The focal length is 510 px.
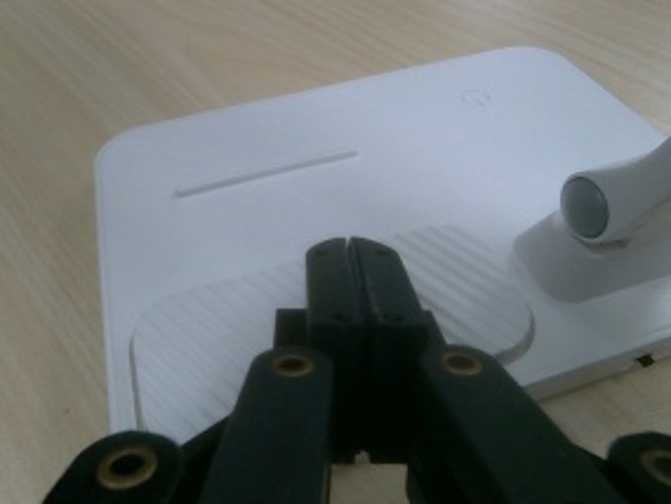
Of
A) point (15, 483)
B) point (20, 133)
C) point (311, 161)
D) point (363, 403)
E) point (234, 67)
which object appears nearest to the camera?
point (363, 403)

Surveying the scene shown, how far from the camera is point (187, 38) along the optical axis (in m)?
0.228

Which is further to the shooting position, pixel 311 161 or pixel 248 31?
pixel 248 31

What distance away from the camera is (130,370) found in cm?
10.3

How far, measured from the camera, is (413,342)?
7.9 cm

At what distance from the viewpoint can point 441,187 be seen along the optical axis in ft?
0.518

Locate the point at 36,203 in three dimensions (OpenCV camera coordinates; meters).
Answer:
(-0.101, -0.016, 0.165)

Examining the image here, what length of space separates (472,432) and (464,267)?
0.223 ft

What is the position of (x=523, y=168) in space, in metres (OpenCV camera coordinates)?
(0.059, -0.026, 0.165)

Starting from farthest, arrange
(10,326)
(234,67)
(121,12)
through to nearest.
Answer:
(121,12)
(234,67)
(10,326)

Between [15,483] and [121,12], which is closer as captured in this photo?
[15,483]

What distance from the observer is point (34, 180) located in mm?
172

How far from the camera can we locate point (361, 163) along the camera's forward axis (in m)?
0.166

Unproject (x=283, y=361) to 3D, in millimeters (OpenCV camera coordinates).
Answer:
(-7, 15, 72)

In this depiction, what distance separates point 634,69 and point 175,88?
0.618ft

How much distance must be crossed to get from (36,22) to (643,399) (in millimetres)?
285

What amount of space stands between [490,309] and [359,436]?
4.5 cm

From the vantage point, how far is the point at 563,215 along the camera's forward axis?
11.6 cm

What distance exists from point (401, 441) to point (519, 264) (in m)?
0.065

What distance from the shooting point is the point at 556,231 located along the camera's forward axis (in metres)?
0.117

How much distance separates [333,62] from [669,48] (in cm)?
14.4

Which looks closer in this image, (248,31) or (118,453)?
(118,453)

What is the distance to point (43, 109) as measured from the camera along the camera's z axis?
19.6cm
